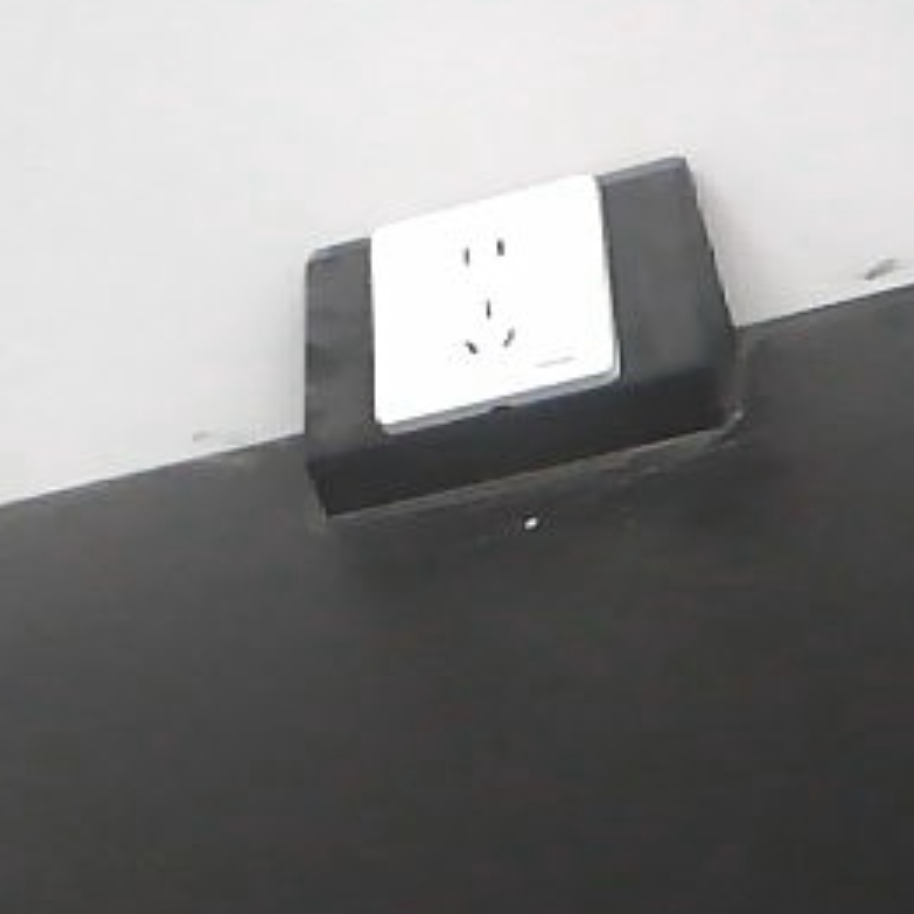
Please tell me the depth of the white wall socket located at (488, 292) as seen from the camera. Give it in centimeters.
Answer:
Roughly 59.7 centimeters
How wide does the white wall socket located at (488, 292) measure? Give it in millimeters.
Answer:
Roughly 84 millimeters
